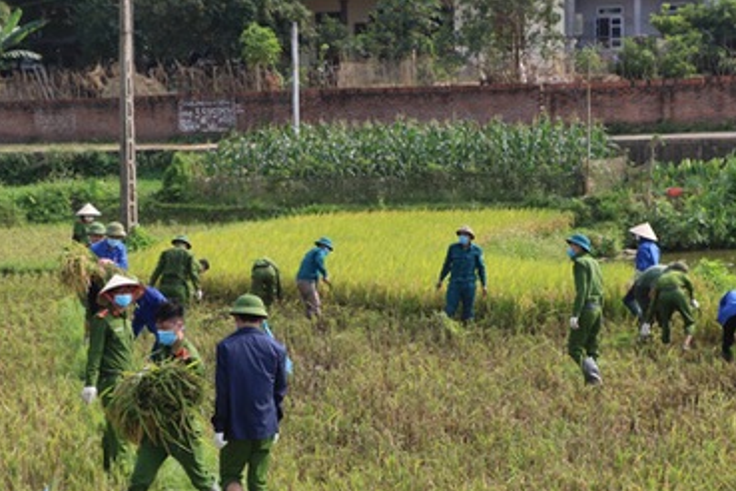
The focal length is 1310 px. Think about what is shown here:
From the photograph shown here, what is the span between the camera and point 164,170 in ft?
97.9

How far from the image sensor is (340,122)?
2931 centimetres

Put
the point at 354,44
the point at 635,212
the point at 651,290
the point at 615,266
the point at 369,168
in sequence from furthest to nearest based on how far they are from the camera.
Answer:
the point at 354,44
the point at 369,168
the point at 635,212
the point at 615,266
the point at 651,290

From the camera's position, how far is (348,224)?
68.2 feet

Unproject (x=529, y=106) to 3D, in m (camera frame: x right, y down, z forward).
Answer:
(3.70, -3.17, 30.21)

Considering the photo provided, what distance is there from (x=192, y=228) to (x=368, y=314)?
9.85 m

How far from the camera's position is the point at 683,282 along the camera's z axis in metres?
11.4

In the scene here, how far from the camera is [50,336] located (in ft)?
43.7

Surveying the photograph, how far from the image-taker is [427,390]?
1054 cm

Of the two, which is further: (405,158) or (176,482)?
(405,158)

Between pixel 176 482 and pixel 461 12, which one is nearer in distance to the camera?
pixel 176 482

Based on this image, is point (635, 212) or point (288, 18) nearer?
point (635, 212)

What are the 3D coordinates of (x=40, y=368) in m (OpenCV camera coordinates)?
(-2.97, 1.11, 11.80)

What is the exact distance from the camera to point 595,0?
41.2m

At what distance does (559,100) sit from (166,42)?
1160 cm

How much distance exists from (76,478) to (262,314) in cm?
182

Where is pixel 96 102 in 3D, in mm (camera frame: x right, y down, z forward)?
(-6829, -3590, 32890)

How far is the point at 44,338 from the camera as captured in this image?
1328 cm

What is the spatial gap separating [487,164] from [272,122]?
8059mm

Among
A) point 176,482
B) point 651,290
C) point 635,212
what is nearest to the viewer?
point 176,482

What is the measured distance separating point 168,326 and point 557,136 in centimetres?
1889

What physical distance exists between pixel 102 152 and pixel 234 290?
15.7 metres

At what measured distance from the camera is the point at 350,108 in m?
31.3
